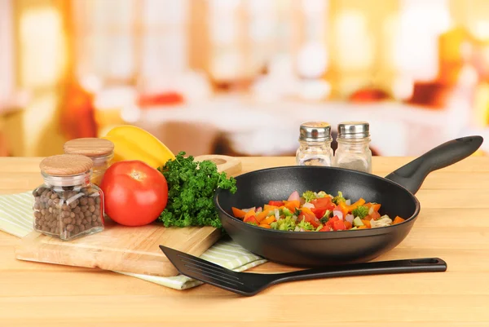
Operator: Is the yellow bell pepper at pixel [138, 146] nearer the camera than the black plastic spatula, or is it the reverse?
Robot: black plastic spatula
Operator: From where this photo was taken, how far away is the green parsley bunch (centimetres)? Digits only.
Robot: 116.8
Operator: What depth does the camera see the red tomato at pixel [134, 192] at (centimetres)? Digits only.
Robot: 115.0
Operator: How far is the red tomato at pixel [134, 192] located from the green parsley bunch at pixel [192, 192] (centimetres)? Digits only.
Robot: 6.9
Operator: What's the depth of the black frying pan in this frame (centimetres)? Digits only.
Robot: 123.7
